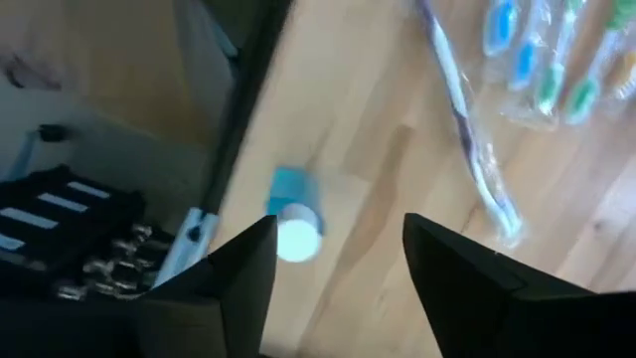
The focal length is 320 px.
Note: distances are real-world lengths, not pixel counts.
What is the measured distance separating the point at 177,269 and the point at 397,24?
21.7 centimetres

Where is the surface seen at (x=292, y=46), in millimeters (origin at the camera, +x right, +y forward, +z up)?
(-15, 209, 84)

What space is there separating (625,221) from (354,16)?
0.877 feet

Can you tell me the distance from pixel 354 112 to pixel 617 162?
8.09 inches

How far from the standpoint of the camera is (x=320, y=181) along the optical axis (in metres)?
0.23

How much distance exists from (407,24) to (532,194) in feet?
0.52

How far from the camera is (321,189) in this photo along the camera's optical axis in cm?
23.7

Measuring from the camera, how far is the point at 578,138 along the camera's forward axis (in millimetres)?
235

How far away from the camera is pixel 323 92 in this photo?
0.22 metres

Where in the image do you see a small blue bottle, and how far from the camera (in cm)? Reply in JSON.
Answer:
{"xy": [293, 216], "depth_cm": 15.0}

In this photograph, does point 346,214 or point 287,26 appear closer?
point 287,26

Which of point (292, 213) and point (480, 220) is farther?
point (480, 220)

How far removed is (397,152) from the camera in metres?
0.23

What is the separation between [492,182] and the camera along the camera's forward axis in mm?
234

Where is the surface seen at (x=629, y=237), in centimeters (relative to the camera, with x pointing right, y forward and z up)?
(25.5, 26.0, -5.0)

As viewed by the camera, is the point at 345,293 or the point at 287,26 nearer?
the point at 287,26

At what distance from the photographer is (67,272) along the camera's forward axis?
0.26 metres

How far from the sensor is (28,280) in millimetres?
240
